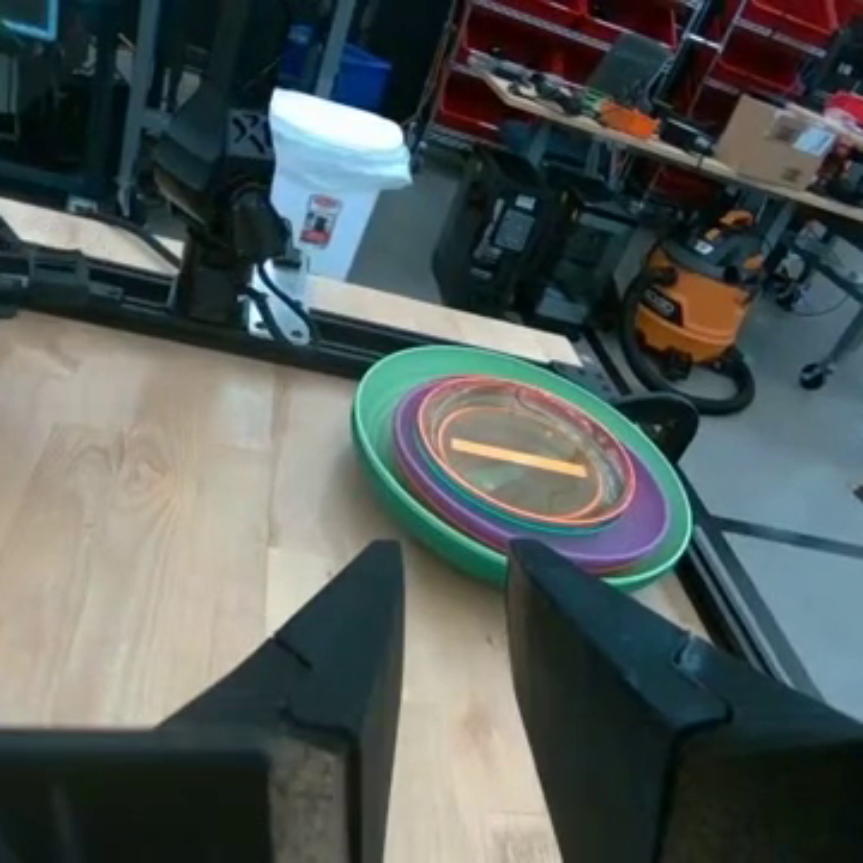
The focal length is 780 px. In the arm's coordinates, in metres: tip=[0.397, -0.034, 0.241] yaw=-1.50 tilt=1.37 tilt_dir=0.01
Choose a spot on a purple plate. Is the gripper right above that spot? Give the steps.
Purple plate: pixel (607, 550)
Where the gripper would land: below the image
Offset right in the image ≈ 0.199 m
Offset up in the image ≈ 0.289 m
Image right, in the arm's axes = (cos(yaw), sin(yaw)) = (cos(-1.50), sin(-1.50)) = (0.071, -0.997)
Image up, in the arm's axes = (-sin(yaw), cos(yaw)) = (0.997, 0.071)
Move = offset right * image right + offset up * image up = 0.199 * (0.071, -0.997) + 0.289 * (0.997, 0.071) = (0.302, -0.178) m
Goal = tip + move = (0.397, -0.034) + (0.302, -0.178) = (0.699, -0.212) m
Length of the move = sqrt(0.302^2 + (-0.178)^2) = 0.351 m
Lined up (within 0.02 m)? 0.351 >= 0.02, so no
